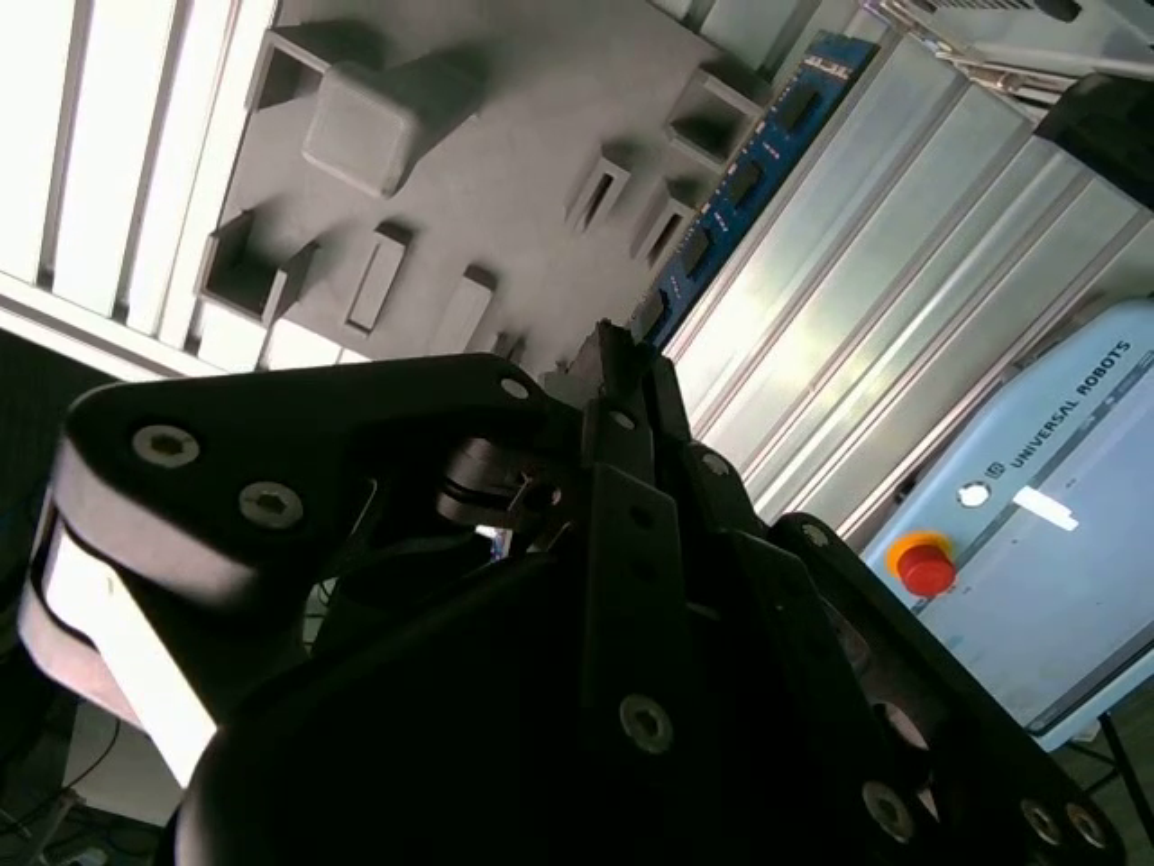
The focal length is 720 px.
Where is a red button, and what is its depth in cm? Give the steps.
Position in the image: (927, 572)
Edge pixels: (911, 548), (940, 592)
Apparent span = √((940 - 911)² + (592 - 548)²) = 53 px
Real span ≈ 2.8 cm
Distance = focal length · real span / apparent span = 720 · 2.8 / 53 = 38.0 cm
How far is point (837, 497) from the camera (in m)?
0.43
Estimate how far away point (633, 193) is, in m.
0.34
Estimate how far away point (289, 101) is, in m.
0.32
